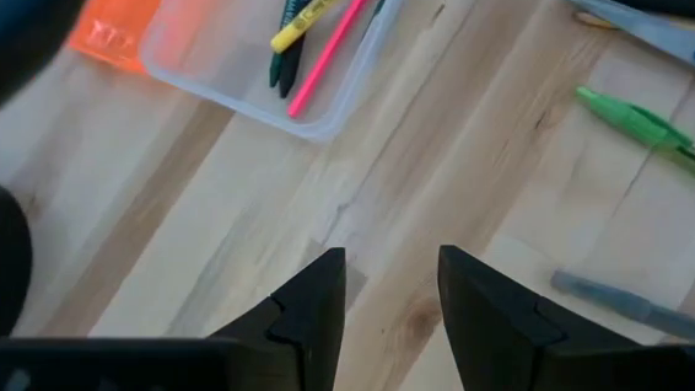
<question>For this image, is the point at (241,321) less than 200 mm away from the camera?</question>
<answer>Yep</answer>
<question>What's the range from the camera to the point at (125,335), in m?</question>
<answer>About 0.246 m from the camera.</answer>
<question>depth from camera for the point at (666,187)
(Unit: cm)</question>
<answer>19.0 cm from the camera.</answer>
